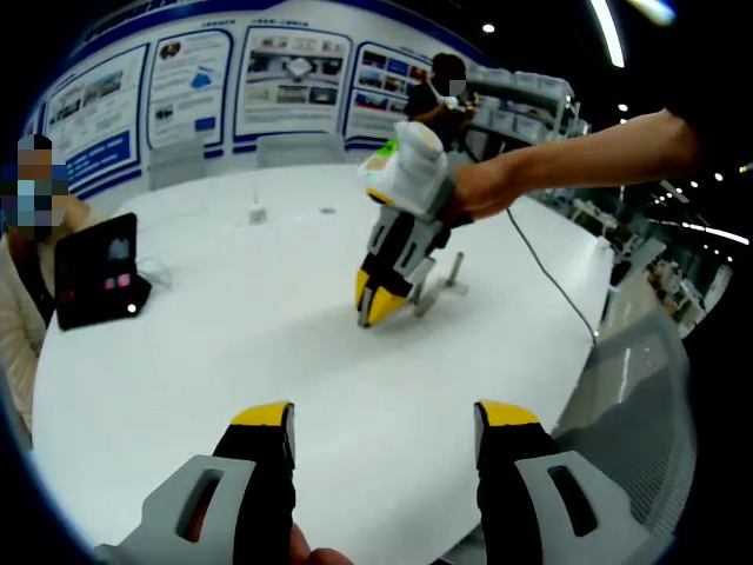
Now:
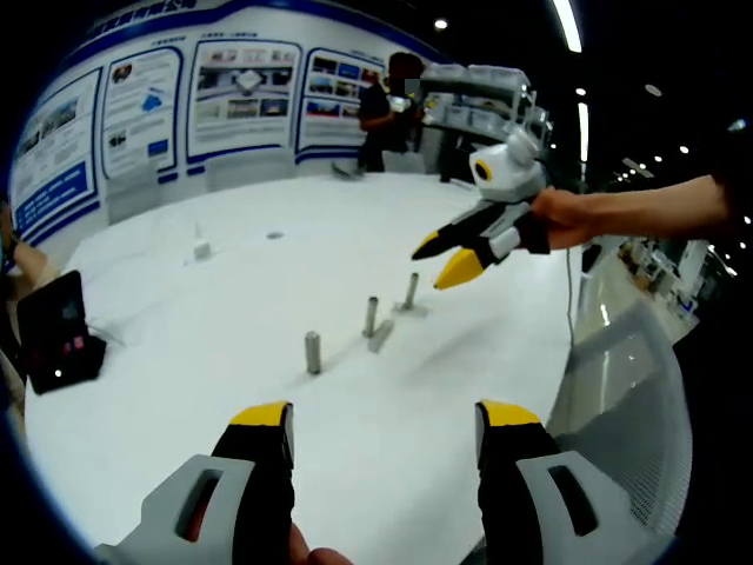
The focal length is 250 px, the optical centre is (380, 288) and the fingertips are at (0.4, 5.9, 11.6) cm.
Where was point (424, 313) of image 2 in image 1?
[464, 291]
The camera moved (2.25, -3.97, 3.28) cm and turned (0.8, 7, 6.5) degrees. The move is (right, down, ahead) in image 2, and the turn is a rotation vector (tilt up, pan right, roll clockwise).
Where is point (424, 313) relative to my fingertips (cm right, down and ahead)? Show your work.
Match in image 1: (464, 291)
Lens distortion: small
Corrected for the turn = (464, 291) rotated by (-0.8, -7, -6.5) degrees = (431, 287)
Disparity in y = 287 − 313 = -26 px
Pixels from centre = 287 − 288 = -1 px
Depth = (focal length × move down − pixels from centre × move ahead) ÷ disparity = (250 × (-3.97) − (-1) × 3.28) ÷ (-26) = (-992.5 − (-3.28)) ÷ (-26) = -989.22 ÷ (-26) = 38.0 cm
Right of the camera = (x − centre x) × depth ÷ focal length = (424 − 380) × 38.0 ÷ 250 = 6.7 cm
Down from the camera = (y − centre y) × depth ÷ focal length = (313 − 288) × 38.0 ÷ 250 = 3.8 cm
Offset = (right, down, depth) − fingertips = (6.7, 3.8, 38.0) − (0.4, 5.9, 11.6) = (6.3, -2.1, 26.4) cm
If I closed now, would that point be between the fingertips? no
